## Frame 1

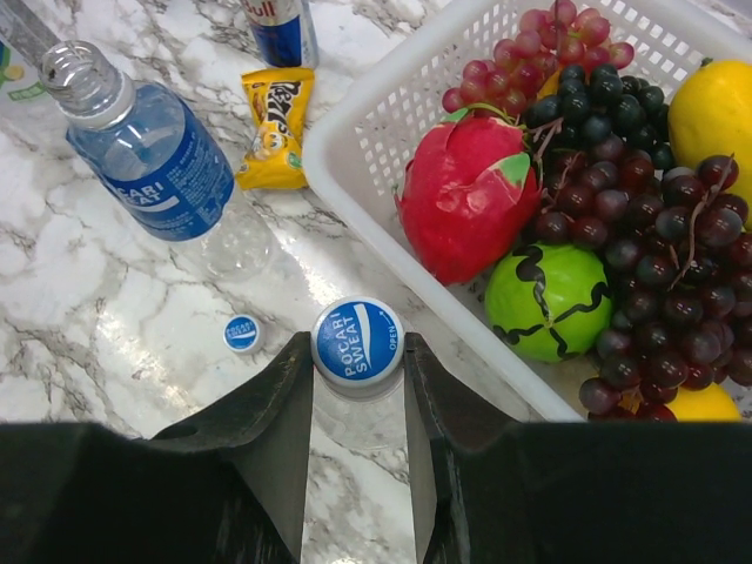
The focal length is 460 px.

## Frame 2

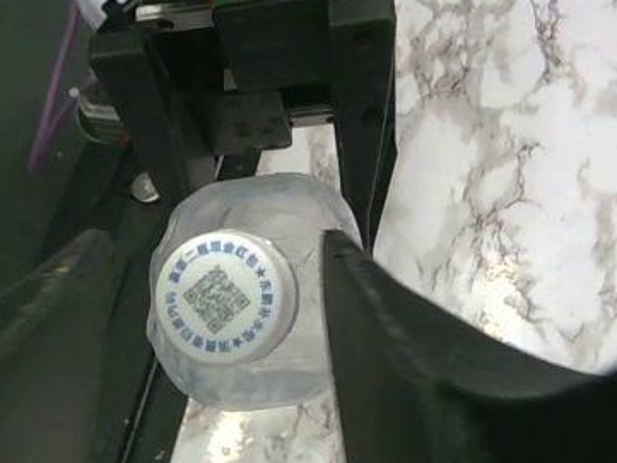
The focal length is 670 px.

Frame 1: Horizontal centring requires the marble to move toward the right.
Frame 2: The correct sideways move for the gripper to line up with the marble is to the right.
